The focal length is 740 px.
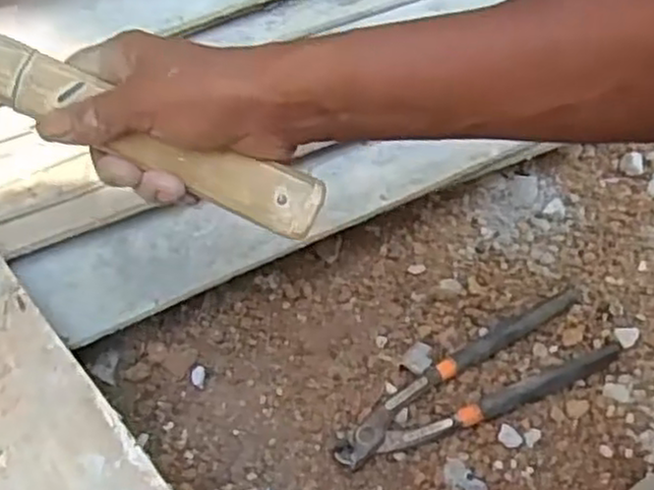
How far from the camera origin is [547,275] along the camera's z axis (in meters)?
0.602

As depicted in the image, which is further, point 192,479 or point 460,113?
point 192,479

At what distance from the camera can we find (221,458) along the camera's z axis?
1.721ft

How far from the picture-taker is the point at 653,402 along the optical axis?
0.539 meters

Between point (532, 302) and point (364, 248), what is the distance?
0.142m

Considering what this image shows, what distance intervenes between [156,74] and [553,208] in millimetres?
395

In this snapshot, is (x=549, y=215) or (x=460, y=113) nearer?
(x=460, y=113)

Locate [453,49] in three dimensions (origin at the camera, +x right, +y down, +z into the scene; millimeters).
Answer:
(62, -95, 368)

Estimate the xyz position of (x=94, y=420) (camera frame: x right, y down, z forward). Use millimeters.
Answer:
(-138, 105, 429)

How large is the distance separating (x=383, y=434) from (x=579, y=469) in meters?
0.138

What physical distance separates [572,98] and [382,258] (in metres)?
0.273

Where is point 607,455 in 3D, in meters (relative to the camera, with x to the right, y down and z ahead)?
(0.196, 0.147, 0.520)

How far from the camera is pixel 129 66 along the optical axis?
369 mm

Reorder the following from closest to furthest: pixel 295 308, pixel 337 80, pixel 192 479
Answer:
1. pixel 337 80
2. pixel 192 479
3. pixel 295 308

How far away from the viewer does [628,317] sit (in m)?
0.588

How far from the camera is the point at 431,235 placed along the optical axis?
0.626m

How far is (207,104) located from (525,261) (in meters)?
0.343

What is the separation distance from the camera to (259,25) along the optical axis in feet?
2.140

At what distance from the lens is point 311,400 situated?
0.551 meters

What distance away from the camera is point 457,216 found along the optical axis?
0.636 meters

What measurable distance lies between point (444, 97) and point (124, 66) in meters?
0.161

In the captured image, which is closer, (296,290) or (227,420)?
(227,420)

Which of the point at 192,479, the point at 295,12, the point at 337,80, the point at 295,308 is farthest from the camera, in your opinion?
the point at 295,12
